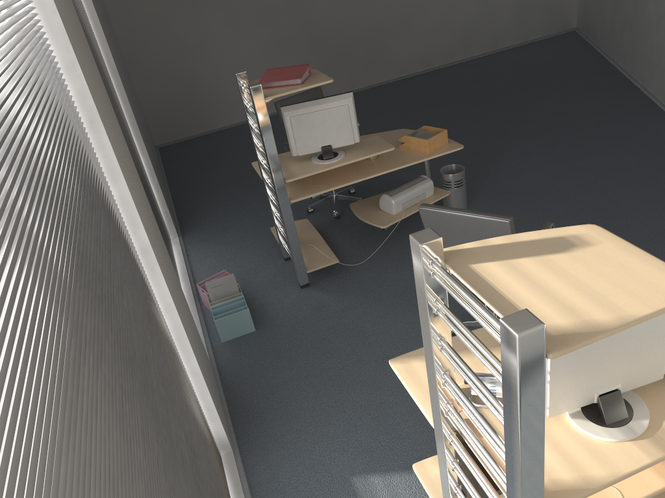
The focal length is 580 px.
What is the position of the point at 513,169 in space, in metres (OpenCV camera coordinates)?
(1.72, -0.76, 5.49)

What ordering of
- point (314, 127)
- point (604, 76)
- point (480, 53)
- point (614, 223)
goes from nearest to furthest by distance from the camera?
point (314, 127), point (614, 223), point (604, 76), point (480, 53)

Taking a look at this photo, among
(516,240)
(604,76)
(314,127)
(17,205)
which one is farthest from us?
(604,76)

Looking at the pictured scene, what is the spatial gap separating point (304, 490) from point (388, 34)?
718 cm

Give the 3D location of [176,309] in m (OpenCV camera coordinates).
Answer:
(-0.71, 0.28, 2.61)

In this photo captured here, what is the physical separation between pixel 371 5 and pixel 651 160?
15.3 feet

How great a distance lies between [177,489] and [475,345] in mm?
892

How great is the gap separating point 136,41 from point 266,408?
581 centimetres

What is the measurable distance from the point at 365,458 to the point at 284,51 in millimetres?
6463

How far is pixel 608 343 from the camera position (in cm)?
172

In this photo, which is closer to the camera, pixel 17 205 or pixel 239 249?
pixel 17 205

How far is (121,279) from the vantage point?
180 cm

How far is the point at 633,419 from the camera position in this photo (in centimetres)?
180

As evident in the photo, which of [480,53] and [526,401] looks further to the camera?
[480,53]

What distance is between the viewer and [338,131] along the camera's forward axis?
4.11m

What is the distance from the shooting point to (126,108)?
4.80 meters

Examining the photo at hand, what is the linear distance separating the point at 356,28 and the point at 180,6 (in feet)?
8.08

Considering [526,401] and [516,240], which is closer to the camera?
[526,401]

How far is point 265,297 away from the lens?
4389 mm

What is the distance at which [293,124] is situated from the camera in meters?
4.04

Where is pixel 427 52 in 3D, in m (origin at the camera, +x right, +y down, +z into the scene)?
(1.45, -3.00, 8.80)

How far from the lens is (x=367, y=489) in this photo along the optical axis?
2798 millimetres

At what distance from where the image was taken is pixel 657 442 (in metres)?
1.73
